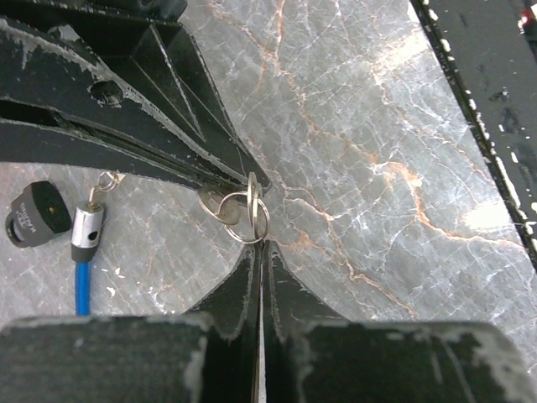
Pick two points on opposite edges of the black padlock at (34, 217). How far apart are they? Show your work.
Actual size ≈ 5.4 cm
Opposite edges: (22, 192), (47, 241)
Size in the image = √((47 - 22)² + (241 - 192)²) = 55 px
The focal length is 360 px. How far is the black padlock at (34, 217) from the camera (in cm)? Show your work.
Distance = focal length · actual size / size in the image = 360 · 5.4 / 55 = 35.3 cm
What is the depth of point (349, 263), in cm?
27.4
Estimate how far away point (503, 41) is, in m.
0.217
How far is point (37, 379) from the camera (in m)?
0.030
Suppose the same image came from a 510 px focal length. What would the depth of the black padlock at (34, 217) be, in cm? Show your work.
Distance = focal length · actual size / size in the image = 510 · 5.4 / 55 = 50.1 cm
